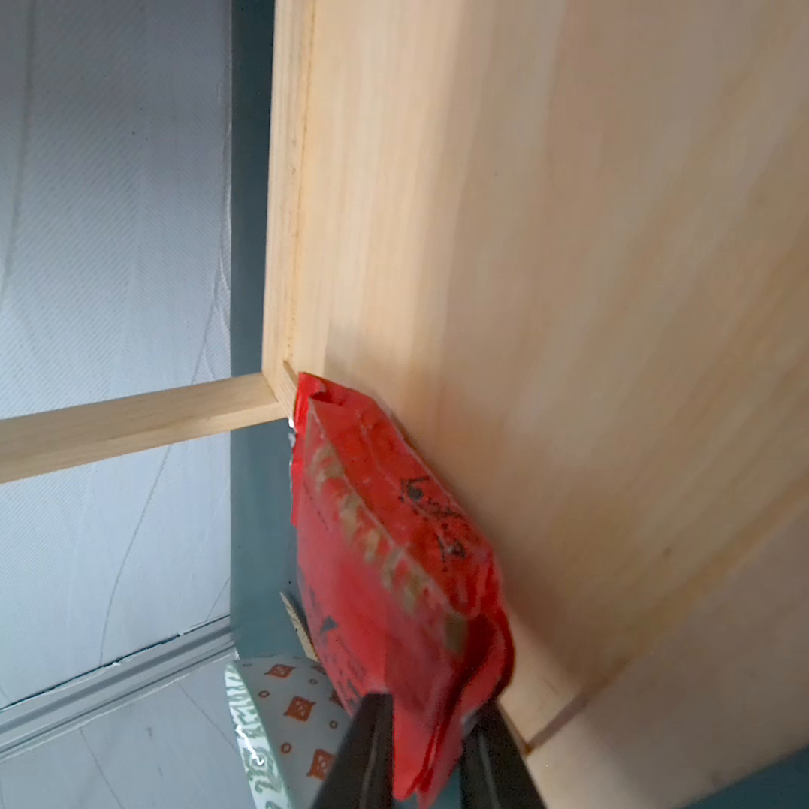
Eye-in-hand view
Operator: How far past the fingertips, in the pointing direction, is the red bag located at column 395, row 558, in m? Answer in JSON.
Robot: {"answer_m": 0.013}
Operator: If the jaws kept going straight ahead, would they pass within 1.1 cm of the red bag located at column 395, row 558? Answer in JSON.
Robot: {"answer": false}
